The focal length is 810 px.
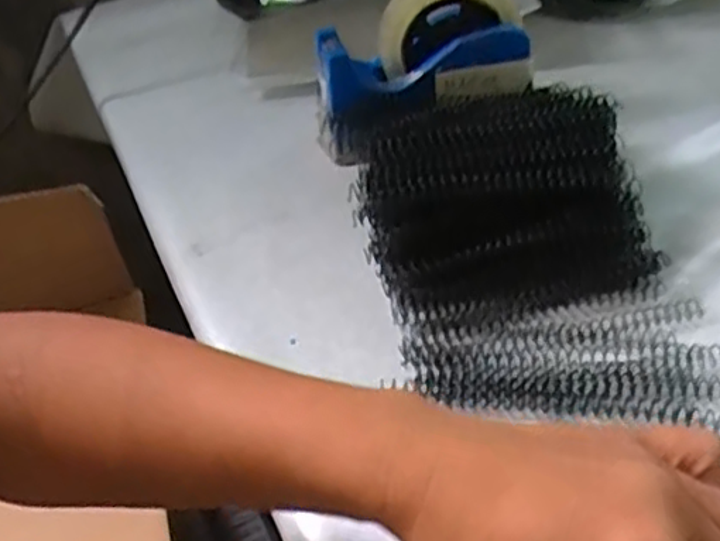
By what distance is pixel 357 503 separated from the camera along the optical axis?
257 mm

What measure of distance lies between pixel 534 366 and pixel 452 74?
24.0 cm

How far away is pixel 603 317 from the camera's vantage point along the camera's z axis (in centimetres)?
46.7

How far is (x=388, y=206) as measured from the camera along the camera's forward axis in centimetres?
47.6

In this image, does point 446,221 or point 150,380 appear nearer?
point 150,380

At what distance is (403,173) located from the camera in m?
0.486

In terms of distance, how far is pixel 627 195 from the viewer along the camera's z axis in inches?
18.95

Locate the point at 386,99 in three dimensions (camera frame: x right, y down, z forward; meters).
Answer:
(0.019, -0.123, 0.581)

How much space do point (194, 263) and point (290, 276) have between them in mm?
70

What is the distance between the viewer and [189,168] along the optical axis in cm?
62.0

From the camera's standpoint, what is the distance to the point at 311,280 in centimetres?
51.9

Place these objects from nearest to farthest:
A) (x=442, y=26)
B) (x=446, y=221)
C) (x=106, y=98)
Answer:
(x=446, y=221) < (x=442, y=26) < (x=106, y=98)

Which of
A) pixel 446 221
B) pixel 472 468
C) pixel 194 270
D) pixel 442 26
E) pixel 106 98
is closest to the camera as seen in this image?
pixel 472 468

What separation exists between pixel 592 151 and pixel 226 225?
0.809 ft

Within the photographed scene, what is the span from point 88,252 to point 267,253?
0.200 m

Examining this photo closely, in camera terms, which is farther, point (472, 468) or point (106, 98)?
point (106, 98)

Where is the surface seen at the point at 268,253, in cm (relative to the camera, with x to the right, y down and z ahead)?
(-6.1, -1.1, 53.8)

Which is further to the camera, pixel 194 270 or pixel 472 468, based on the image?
pixel 194 270

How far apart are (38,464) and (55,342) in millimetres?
45

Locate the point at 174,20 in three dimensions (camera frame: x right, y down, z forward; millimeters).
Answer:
(-193, -259, 830)

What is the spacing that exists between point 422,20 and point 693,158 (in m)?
0.215

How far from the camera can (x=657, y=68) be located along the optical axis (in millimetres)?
675

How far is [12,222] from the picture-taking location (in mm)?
599
